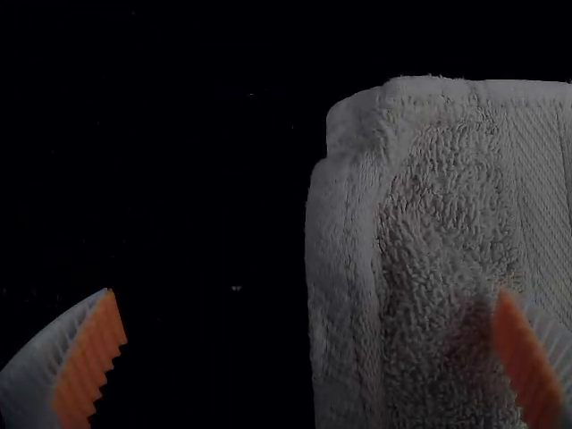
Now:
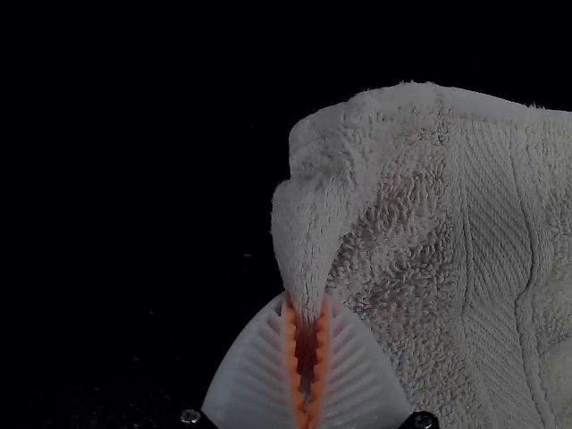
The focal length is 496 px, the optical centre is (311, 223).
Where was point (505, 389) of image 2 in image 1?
out of view
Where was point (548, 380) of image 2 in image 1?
out of view
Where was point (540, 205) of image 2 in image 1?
out of view
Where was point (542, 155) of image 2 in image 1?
out of view
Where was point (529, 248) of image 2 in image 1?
out of view
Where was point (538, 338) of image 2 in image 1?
out of view
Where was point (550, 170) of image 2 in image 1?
out of view
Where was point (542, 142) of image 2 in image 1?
out of view
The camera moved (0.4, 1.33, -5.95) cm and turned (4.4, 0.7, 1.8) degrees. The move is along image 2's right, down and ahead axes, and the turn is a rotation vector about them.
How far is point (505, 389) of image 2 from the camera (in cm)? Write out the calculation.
Match in image 1: out of view, so can't triangulate
Estimated depth ≈ 15.6 cm
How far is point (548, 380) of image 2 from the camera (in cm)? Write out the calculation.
Match in image 1: out of view, so can't triangulate
Estimated depth ≈ 15.6 cm
